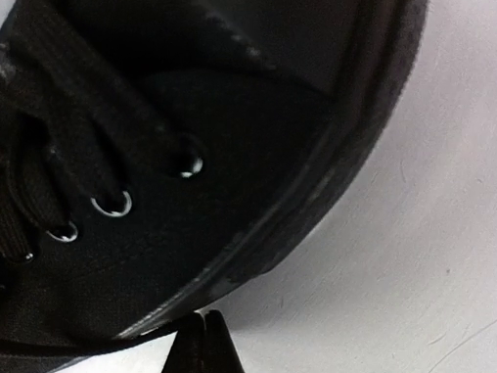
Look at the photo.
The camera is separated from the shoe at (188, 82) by 47 mm.
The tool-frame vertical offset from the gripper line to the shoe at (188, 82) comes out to 76 mm up.
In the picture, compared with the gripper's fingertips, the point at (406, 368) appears lower.
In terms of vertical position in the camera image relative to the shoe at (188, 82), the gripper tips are further down.
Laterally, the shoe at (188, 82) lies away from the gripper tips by 5 mm to the left.
